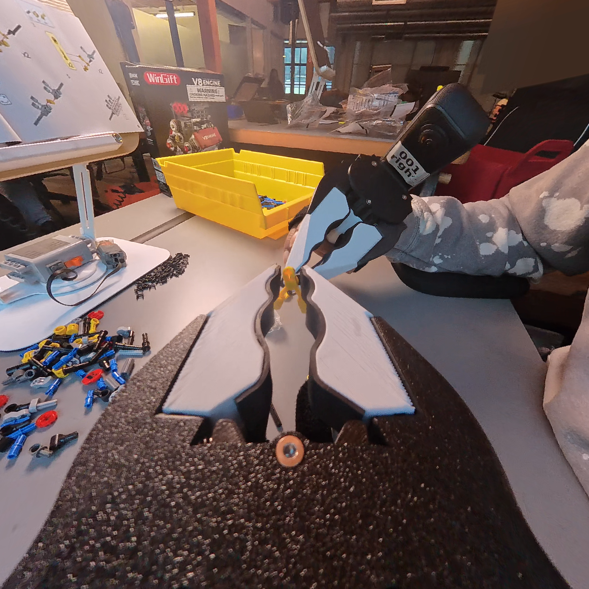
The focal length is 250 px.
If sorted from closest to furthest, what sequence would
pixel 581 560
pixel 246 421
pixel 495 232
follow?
pixel 246 421, pixel 581 560, pixel 495 232

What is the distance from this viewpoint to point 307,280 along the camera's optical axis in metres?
0.12

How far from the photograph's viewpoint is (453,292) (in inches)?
13.43

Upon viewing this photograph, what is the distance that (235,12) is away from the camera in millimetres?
3936

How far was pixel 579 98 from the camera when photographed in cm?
90.3

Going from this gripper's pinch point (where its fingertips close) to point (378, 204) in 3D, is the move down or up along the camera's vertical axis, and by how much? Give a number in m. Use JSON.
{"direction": "up", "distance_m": 0.069}

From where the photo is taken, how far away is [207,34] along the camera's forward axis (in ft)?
10.63

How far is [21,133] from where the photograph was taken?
0.23 metres

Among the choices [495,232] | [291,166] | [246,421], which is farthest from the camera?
[291,166]

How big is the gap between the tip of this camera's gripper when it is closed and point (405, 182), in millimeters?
168

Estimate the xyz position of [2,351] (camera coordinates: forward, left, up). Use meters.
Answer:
(0.246, 0.291, -0.057)

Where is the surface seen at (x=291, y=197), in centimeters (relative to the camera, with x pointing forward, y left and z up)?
(59.5, 0.6, 23.4)

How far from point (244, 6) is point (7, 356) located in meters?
6.04

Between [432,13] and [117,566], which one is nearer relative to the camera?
[117,566]

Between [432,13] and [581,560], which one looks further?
[432,13]

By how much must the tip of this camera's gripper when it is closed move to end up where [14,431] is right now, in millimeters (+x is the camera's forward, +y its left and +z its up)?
(34, 212, -118)

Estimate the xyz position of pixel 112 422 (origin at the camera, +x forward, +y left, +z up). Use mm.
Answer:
(60, 44, -31)

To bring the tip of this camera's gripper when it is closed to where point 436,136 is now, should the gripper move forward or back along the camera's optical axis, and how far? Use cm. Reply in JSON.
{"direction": "forward", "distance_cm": 2.6}

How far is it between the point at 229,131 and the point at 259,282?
0.70m

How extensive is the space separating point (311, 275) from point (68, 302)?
337 mm

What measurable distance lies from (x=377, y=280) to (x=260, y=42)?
234.98 inches

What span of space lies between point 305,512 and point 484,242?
1.257ft

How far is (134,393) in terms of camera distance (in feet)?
0.22

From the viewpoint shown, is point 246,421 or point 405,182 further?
point 405,182

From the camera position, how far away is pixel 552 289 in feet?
1.33

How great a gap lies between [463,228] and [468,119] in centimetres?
18.6

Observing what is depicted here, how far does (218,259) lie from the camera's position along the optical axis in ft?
1.32
